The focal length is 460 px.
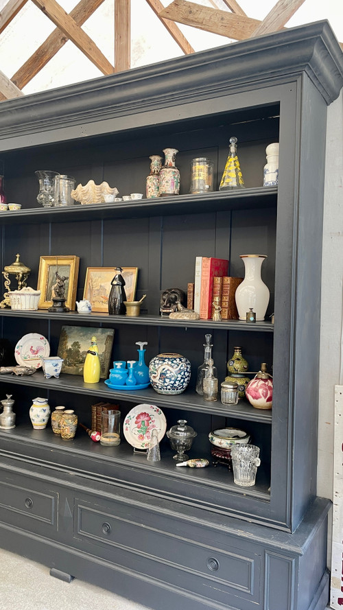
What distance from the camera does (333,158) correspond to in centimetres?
201

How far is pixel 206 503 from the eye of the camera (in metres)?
1.86

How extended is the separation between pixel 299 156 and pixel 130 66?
1.71m

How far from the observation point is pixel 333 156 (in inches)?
79.0

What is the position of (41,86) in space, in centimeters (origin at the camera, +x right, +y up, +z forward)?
(-91, 153, 323)

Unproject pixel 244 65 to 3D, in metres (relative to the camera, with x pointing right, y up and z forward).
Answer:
(0.27, 0.90, 1.73)

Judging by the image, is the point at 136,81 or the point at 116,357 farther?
the point at 116,357

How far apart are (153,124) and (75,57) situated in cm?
153

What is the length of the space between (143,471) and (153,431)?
186 millimetres

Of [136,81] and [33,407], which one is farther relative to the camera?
[33,407]

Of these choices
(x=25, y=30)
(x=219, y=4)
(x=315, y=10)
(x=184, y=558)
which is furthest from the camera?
(x=25, y=30)

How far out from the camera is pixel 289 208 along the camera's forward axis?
5.52ft

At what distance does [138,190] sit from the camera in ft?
8.04

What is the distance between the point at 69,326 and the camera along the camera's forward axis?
106 inches

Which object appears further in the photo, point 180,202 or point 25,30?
point 25,30

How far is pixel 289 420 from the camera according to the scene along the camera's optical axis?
170 centimetres

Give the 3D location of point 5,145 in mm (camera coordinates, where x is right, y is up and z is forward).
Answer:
(-890, 851, 2463)

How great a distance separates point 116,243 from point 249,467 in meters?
1.35

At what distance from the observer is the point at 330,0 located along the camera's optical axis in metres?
2.11

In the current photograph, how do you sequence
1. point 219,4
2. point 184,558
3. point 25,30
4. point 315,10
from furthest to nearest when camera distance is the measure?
1. point 25,30
2. point 219,4
3. point 315,10
4. point 184,558

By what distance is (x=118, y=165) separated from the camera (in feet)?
8.23

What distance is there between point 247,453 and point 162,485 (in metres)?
0.40

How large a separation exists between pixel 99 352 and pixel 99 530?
893mm
